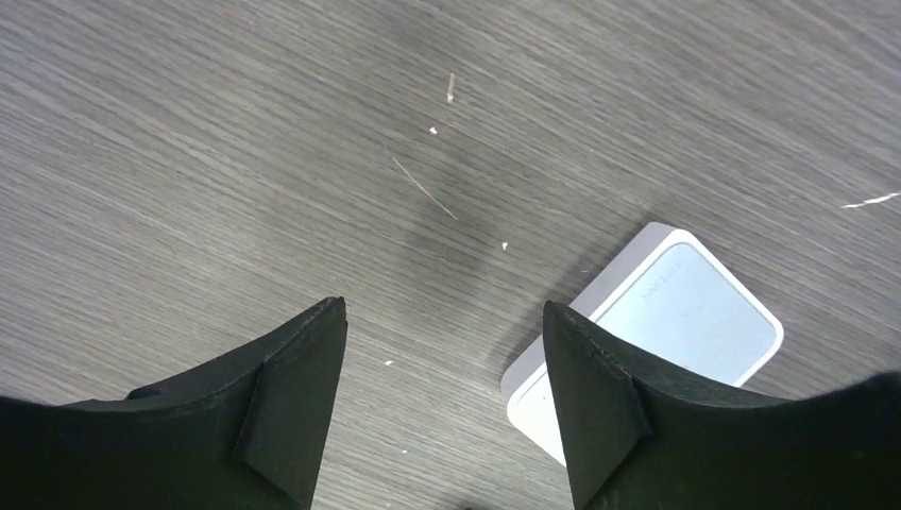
How far does the white box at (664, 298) sit to either side of the jaws?
[A] right by 8.6 centimeters [B] left by 8.6 centimeters
=> A
Robot, how far forward along the tool axis is the white box from your fingertips?
[A] 2.0 centimeters [B] 4.2 centimeters [C] 9.0 centimeters
=> A
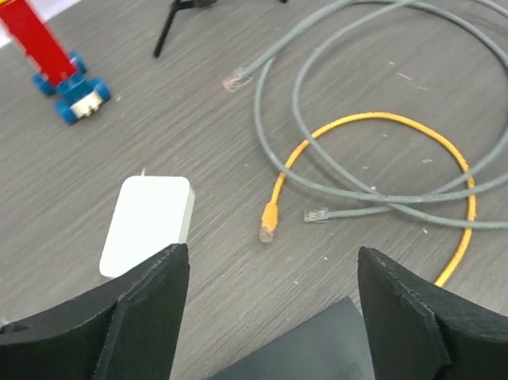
How far does the white box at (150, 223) sit to either side of the jaws?
[A] left by 11.8 centimeters [B] right by 11.8 centimeters
=> A
Robot, how far forward along the tool axis is the white box from your fingertips?
[A] 50.1 centimeters [B] 15.2 centimeters [C] 27.6 centimeters [D] 90.9 centimeters
=> B
